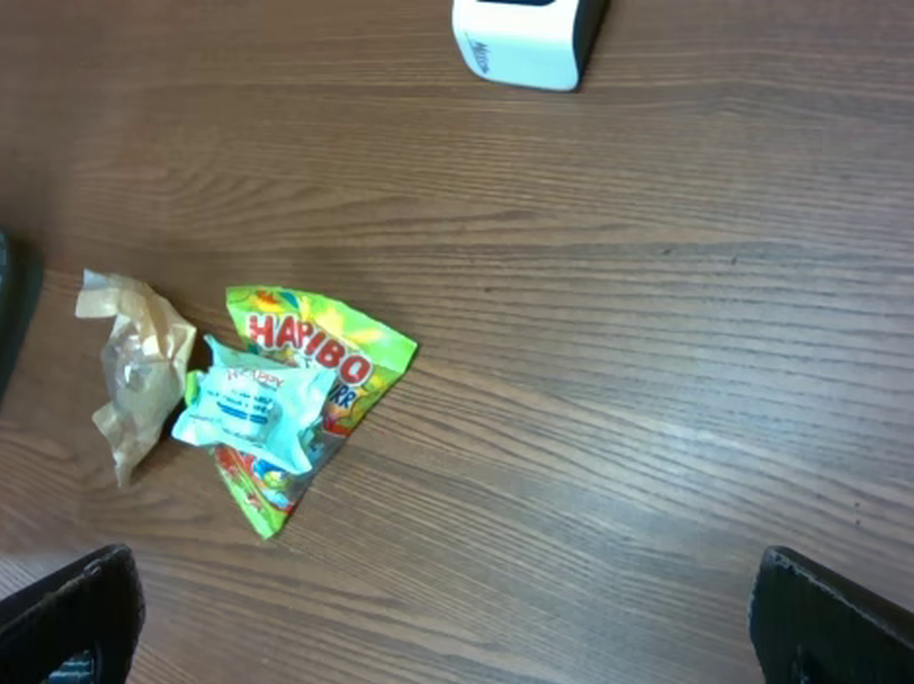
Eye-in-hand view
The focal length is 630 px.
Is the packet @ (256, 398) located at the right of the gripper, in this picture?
No
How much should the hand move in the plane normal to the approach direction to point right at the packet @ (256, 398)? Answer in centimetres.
Left 12.4 cm / down 13.2 cm
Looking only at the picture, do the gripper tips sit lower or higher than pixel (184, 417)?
Lower
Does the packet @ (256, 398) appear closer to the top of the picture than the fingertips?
Yes
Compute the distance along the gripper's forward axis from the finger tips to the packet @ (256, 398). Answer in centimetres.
29.1 cm
